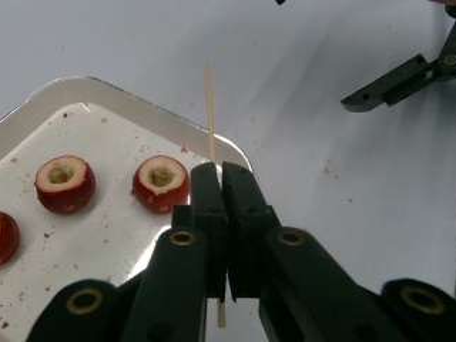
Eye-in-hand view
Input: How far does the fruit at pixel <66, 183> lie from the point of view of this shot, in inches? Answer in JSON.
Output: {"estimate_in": 6.2}
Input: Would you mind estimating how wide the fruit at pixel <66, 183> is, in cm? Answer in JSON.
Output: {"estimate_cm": 2.9}
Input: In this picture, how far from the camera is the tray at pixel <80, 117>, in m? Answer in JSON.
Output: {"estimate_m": 0.208}
